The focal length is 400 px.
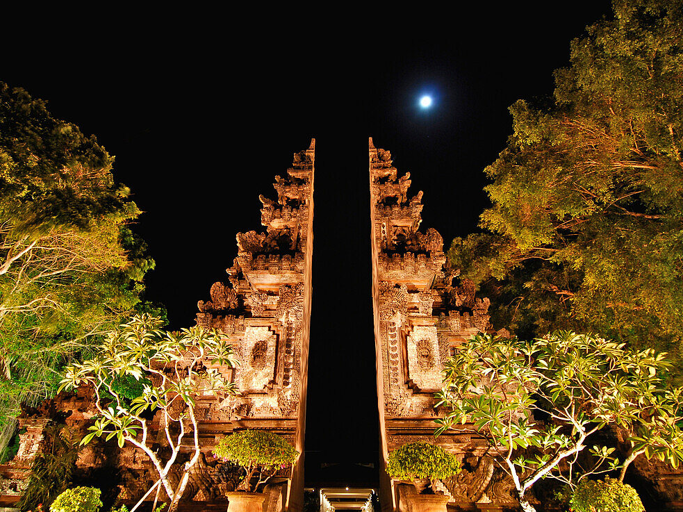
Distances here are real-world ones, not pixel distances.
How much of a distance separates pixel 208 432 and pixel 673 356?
9.35 meters

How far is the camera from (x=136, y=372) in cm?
531

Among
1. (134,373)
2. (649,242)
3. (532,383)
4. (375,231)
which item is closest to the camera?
(134,373)

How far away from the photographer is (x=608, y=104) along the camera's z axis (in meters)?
8.28

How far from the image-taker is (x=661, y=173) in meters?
7.63

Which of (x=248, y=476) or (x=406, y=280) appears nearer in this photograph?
(x=248, y=476)

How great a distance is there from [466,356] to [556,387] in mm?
1172

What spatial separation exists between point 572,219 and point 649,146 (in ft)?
10.3

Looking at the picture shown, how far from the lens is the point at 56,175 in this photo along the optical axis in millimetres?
7383

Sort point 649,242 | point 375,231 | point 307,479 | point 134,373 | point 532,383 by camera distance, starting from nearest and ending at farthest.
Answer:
point 134,373, point 532,383, point 649,242, point 375,231, point 307,479

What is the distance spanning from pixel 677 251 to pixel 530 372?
4103 mm

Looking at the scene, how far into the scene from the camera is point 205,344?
5816 millimetres

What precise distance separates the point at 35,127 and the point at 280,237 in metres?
5.18

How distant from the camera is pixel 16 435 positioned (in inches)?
547

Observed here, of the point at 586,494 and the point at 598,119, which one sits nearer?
the point at 586,494

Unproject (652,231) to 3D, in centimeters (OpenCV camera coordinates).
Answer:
(642, -50, 823)

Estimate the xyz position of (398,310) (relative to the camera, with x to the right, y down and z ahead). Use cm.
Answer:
(121, 115, 845)

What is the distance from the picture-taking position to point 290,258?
895cm

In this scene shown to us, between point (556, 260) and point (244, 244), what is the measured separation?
7.89 metres

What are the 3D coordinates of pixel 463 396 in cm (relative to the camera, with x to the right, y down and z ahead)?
(172, 199, 562)

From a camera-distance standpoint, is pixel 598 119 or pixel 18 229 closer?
pixel 18 229

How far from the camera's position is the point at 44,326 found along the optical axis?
365 inches

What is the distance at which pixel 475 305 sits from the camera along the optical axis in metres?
8.76
